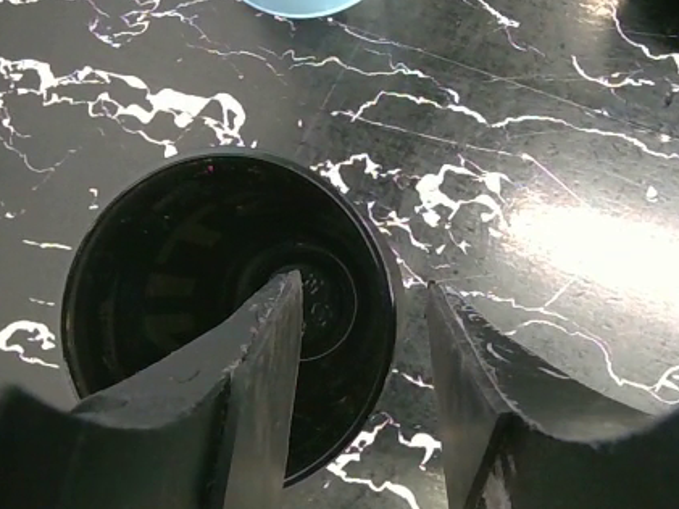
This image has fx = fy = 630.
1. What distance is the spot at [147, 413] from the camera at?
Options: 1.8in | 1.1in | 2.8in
2.8in
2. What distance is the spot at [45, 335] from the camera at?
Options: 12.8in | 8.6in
12.8in
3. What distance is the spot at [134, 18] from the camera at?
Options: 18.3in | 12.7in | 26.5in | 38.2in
12.7in
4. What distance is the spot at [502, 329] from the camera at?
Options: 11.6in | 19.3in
11.6in
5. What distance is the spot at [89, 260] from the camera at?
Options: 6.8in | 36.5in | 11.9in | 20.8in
6.8in
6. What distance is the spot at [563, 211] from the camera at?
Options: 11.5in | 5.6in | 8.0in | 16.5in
11.5in
